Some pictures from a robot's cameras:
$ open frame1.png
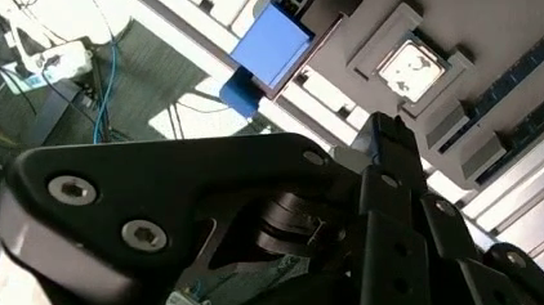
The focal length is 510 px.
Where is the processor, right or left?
right
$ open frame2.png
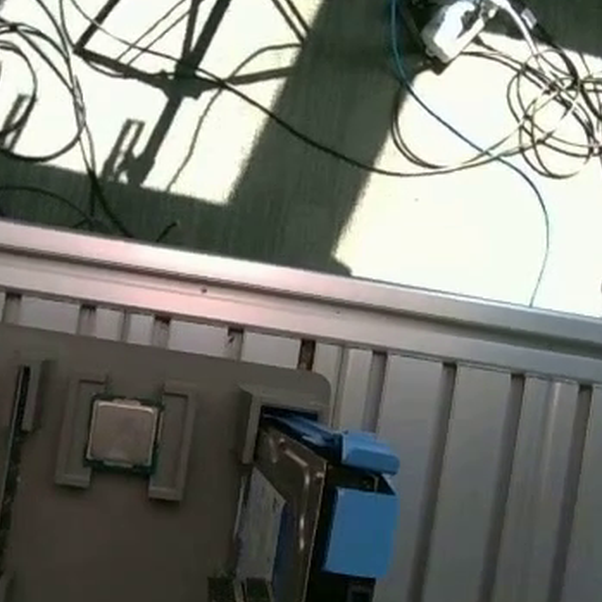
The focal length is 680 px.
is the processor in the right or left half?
left
